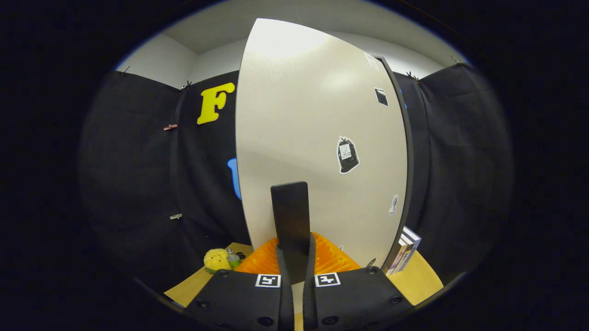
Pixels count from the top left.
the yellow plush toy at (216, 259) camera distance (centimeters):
53.0
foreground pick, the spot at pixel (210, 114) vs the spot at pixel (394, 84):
spot at pixel (394, 84)
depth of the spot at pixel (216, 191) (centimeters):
82.5
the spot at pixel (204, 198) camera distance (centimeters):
83.1
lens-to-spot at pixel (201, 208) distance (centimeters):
84.3
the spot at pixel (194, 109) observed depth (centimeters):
77.8
